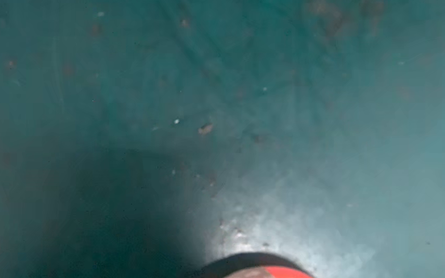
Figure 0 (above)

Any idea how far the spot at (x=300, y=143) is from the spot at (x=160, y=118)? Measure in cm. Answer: 4 cm
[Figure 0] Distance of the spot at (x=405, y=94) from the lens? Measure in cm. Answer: 11 cm
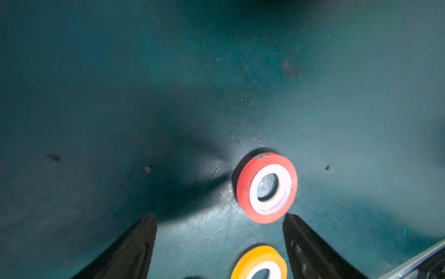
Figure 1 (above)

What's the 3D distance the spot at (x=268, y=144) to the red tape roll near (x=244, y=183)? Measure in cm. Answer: 3 cm
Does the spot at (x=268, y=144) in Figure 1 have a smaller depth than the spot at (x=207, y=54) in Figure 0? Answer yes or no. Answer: no
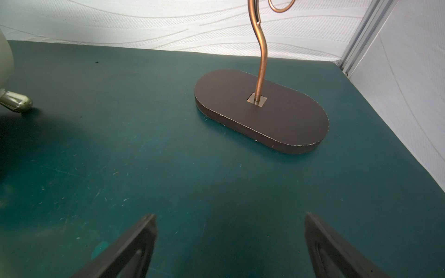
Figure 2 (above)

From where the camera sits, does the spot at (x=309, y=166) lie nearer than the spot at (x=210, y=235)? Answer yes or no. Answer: no
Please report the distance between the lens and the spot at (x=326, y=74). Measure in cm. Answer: 38 cm
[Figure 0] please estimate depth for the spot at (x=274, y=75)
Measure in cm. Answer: 10 cm
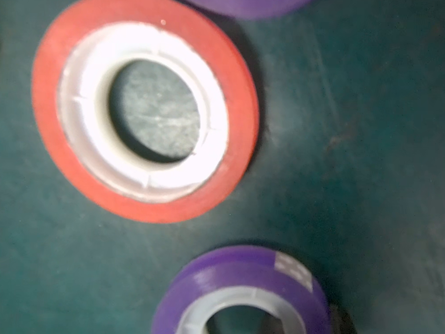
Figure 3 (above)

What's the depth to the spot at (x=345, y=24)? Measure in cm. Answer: 7 cm
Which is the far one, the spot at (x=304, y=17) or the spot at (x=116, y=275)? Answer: the spot at (x=116, y=275)
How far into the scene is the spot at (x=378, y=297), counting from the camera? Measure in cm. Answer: 9 cm
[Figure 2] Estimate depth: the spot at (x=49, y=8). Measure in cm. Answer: 37 cm
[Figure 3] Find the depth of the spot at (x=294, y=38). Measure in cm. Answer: 7 cm
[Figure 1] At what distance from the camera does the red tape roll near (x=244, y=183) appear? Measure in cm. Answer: 12 cm
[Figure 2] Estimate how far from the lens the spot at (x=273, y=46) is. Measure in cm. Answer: 40 cm
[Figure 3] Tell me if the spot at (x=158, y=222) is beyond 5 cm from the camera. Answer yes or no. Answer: yes
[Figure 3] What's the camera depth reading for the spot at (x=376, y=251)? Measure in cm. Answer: 8 cm
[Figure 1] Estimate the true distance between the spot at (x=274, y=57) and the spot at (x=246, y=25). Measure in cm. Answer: 3 cm
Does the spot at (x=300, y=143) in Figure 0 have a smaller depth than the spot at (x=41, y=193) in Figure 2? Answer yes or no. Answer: yes
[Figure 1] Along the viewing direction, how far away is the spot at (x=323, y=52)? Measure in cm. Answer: 13 cm
